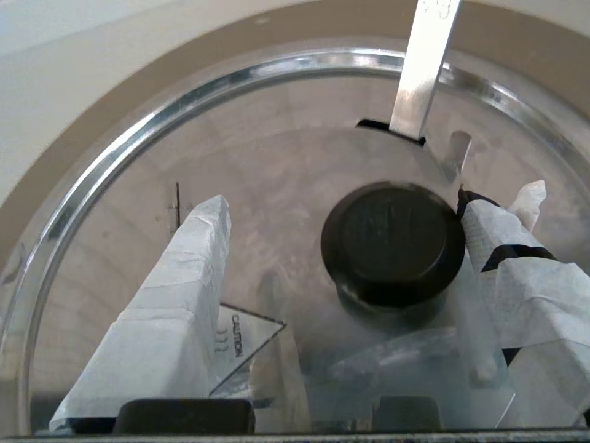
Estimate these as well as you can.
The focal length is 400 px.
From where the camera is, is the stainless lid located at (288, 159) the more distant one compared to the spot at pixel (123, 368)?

Yep.

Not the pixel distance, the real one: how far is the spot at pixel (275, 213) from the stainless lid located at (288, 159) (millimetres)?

Best guess: 27 millimetres.

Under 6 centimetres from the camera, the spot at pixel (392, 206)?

Nope.

